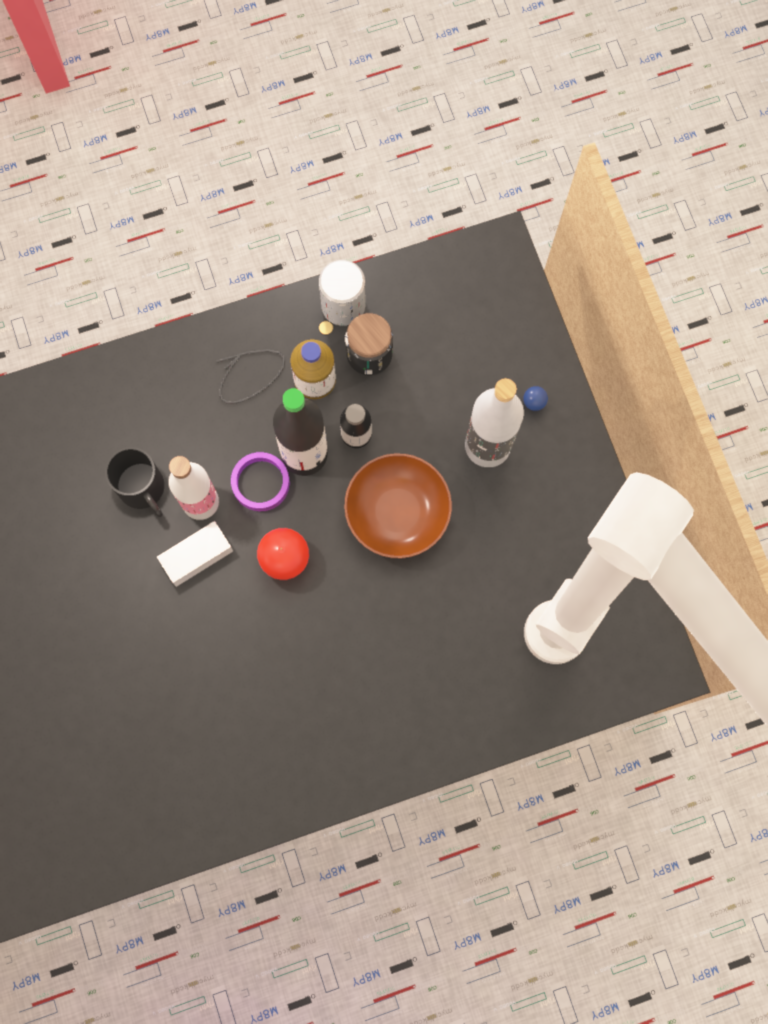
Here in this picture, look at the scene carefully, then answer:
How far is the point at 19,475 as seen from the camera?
84.30 inches

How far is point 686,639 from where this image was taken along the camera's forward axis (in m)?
2.09

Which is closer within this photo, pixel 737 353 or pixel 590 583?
pixel 590 583

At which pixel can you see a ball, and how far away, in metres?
(535,398), 2.135 metres

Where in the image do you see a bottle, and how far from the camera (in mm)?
(192, 488), 1969 mm

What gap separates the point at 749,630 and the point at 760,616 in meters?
0.68

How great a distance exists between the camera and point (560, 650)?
205.0cm

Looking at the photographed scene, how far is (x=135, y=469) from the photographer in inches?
84.27

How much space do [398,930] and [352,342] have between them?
4.564 ft

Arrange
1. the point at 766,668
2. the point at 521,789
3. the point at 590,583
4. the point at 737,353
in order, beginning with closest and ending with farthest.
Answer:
the point at 766,668
the point at 590,583
the point at 521,789
the point at 737,353

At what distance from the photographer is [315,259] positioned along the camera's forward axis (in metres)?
3.16

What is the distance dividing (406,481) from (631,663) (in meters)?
0.46

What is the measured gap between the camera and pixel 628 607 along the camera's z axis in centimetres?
210.0

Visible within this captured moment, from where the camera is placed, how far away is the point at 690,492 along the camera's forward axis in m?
2.16

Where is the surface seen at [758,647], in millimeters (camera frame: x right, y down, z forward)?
(392, 142, 1369)

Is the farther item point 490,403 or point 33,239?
point 33,239

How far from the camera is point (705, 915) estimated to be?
2840 mm

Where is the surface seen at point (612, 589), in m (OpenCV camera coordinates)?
(0.266, 0.090, 1.524)

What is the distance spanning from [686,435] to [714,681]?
1.761 feet
